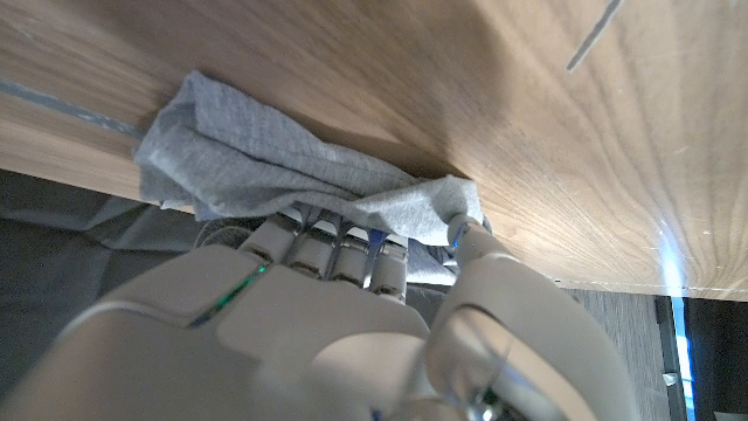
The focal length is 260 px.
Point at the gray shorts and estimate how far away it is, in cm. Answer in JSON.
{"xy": [292, 176], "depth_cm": 10.5}
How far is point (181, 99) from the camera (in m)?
0.087
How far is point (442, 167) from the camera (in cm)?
12.2
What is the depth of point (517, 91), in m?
0.087
